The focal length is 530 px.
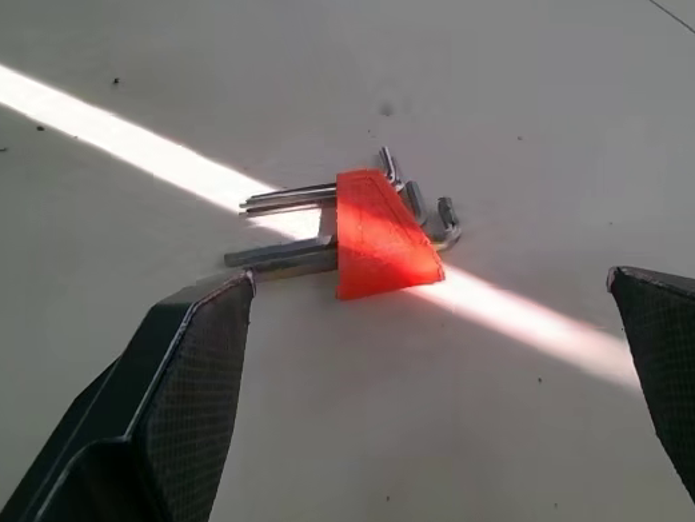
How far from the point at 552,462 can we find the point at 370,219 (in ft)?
0.27

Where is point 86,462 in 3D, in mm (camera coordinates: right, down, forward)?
(-28, 22, 57)

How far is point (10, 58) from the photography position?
0.21 meters

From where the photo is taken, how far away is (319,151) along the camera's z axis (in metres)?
0.18

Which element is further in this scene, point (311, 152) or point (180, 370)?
point (311, 152)

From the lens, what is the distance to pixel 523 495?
0.303ft

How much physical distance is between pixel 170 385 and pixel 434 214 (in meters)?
0.12

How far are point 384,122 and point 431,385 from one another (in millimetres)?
105

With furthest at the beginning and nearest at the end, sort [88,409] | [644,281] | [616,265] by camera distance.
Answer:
1. [616,265]
2. [644,281]
3. [88,409]

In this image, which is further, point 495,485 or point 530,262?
point 530,262

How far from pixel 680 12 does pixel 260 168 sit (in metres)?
0.21

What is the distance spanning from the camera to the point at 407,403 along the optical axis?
0.12m

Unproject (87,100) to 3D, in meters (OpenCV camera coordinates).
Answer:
(-0.098, -0.060, 0.199)

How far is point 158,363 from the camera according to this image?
2.60 inches

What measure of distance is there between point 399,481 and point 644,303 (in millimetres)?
56

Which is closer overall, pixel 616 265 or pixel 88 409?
pixel 88 409

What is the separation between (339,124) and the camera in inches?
7.57

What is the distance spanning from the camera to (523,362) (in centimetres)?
13.2

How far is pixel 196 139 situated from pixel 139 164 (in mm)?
22

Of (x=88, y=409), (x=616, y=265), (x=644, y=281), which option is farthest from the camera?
(x=616, y=265)

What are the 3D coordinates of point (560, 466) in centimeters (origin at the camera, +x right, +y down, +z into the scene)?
(4.0, 3.8, 9.6)

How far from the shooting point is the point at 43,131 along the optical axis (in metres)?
0.19

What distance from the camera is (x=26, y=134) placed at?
18.7 cm
